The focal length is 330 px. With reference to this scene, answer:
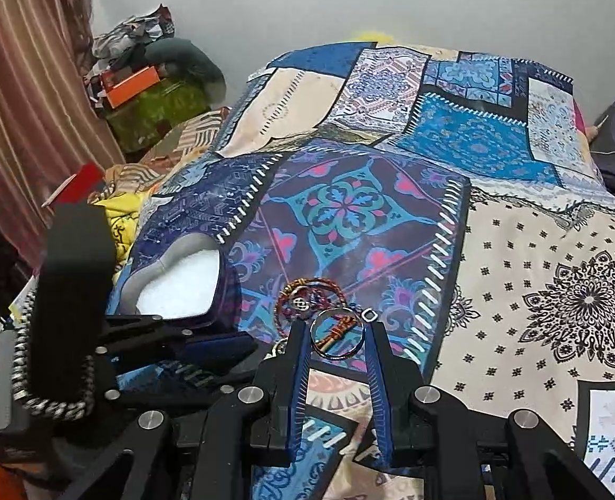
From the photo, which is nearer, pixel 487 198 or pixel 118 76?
pixel 487 198

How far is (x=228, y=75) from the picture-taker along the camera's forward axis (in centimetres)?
161.8

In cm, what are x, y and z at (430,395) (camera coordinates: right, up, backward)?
(3.1, -3.8, -7.4)

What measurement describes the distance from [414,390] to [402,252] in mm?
181

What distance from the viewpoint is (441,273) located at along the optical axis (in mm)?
234

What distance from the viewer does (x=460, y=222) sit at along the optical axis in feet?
0.817

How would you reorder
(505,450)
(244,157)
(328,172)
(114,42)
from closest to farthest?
(505,450), (328,172), (244,157), (114,42)

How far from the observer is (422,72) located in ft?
1.937

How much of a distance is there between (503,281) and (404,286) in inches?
3.06

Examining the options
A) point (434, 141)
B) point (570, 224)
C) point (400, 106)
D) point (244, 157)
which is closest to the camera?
point (570, 224)

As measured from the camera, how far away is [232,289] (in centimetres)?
25.0

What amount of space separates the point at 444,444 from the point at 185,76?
192.3 cm

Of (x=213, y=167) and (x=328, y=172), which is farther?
(x=213, y=167)

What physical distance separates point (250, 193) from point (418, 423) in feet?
1.018

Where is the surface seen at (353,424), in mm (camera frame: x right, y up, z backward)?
(26, -104, -173)

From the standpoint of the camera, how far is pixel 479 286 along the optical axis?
219mm

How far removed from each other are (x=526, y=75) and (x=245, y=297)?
2.284ft

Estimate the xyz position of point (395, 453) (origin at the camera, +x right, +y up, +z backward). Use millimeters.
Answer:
(20, -47, -63)

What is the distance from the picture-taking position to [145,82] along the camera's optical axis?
4.351 feet

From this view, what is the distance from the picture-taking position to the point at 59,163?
1425 millimetres

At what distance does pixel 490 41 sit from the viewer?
99.6 centimetres

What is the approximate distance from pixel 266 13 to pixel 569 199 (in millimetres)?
1576

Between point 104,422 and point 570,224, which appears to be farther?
point 570,224
